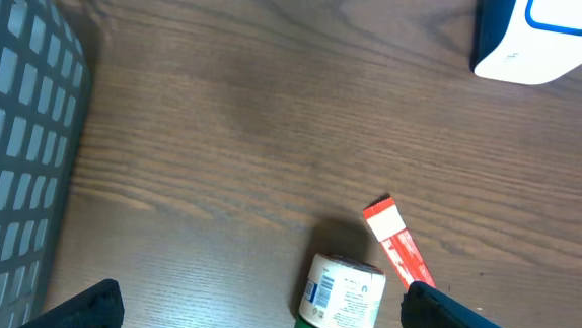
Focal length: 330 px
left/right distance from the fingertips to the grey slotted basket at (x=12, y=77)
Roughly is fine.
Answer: left by 15 cm
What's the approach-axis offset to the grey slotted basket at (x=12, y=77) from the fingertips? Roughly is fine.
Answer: 14 cm
